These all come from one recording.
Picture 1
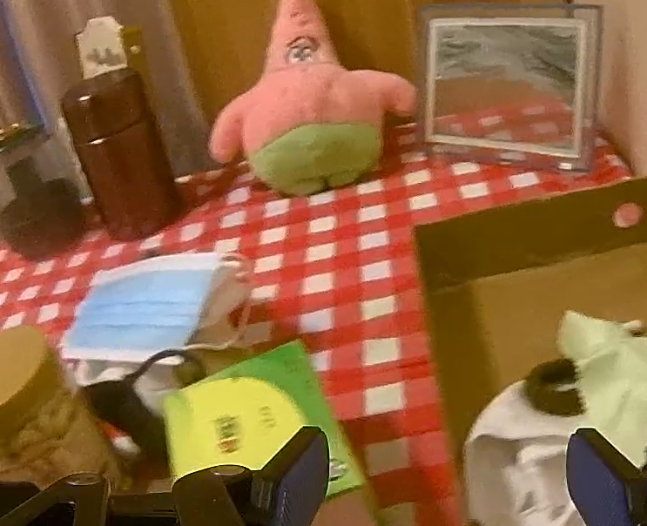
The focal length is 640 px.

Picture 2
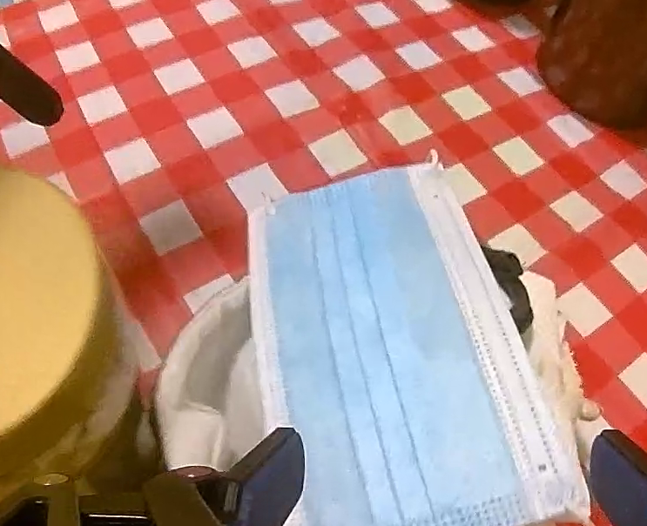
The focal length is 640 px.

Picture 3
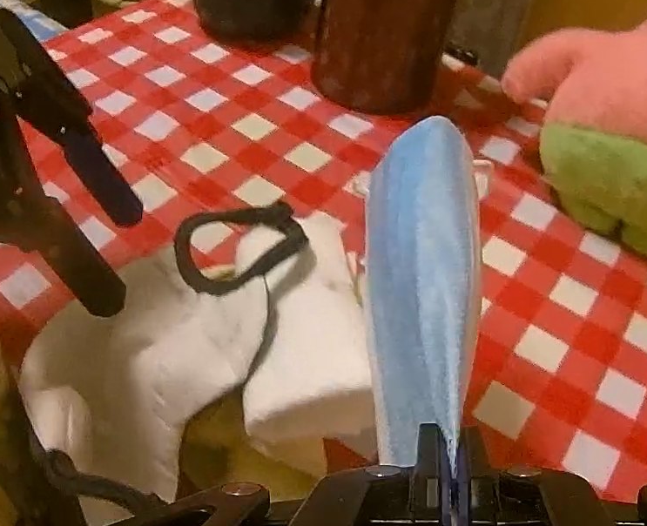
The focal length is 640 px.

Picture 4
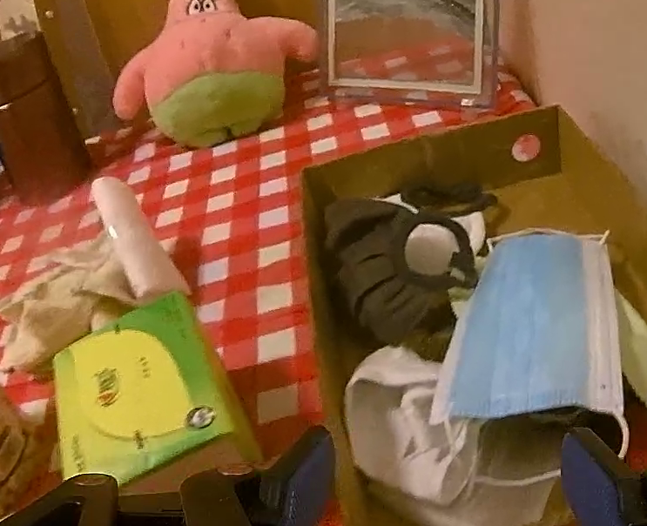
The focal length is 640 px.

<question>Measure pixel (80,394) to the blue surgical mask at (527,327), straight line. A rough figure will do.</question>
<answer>243 millimeters</answer>
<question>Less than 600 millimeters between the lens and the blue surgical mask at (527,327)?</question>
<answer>yes</answer>
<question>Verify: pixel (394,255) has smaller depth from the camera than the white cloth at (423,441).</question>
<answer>no</answer>
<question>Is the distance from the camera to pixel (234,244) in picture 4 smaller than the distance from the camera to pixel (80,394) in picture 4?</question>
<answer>no</answer>
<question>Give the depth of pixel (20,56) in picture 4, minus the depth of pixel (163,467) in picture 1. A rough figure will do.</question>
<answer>213 millimeters</answer>
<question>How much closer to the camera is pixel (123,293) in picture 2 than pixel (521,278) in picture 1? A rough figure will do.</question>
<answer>212 millimeters</answer>
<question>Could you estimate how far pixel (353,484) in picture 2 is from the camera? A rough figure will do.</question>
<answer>179 millimeters</answer>
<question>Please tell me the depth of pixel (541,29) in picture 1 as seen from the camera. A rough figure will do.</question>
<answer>598 millimeters</answer>
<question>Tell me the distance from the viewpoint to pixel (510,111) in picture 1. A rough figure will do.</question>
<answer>652 millimeters</answer>
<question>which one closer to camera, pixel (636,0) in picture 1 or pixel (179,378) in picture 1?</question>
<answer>pixel (179,378) in picture 1</answer>
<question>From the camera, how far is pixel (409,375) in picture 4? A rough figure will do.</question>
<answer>346 millimeters</answer>
